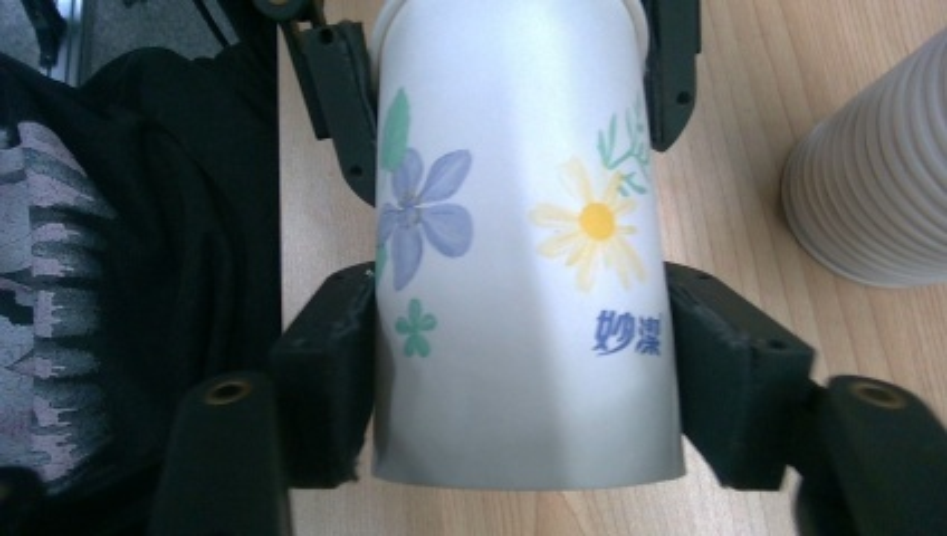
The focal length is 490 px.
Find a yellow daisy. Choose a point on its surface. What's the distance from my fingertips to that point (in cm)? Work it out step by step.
Where the fingertips would meet: pixel (510, 295), depth ≈ 11.2 cm
Yellow daisy: pixel (586, 240), depth ≈ 7.2 cm
Ahead = object depth - fingertip depth = 7.2 - 11.2 = -4.0 cm
Right of the fingertips ≈ 0.8 cm
Down from the fingertips ≈ -1.1 cm
Straight-line distance = sqrt(ahead^2 + right^2 + down^2) = sqrt((-4.0)^2 + 0.8^2 + (-1.1)^2) = 4.2 cm
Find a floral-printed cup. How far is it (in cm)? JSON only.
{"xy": [528, 400], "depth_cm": 6.8}
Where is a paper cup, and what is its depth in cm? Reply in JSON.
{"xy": [865, 168], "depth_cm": 15.1}
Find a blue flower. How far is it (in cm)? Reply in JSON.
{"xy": [418, 219], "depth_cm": 7.2}
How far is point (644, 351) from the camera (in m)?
0.074
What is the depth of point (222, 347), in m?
0.235
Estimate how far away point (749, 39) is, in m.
0.212
